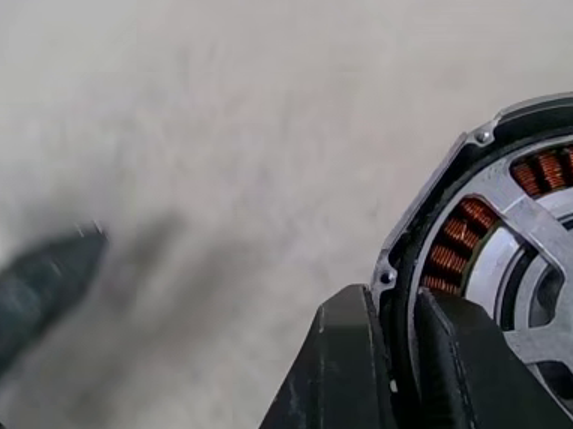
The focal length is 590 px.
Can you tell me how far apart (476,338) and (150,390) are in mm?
158

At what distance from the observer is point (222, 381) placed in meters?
0.192

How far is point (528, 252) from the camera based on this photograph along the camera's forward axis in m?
0.099

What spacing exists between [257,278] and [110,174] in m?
0.100

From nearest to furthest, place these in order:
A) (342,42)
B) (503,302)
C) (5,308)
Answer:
(503,302) → (5,308) → (342,42)

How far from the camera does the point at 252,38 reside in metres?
0.240

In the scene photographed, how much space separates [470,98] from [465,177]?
78 millimetres

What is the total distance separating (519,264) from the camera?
99 mm

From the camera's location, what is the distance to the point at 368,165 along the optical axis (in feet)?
0.616

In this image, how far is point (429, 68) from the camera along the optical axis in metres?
0.186

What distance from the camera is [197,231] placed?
0.222m

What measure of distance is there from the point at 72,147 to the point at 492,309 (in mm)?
236

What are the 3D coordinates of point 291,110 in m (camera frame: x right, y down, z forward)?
(0.002, -0.037, 0.215)

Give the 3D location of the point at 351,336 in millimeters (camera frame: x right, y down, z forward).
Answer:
(9, 16, 78)

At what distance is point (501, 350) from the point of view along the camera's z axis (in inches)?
2.84

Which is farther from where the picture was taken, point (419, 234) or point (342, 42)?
point (342, 42)
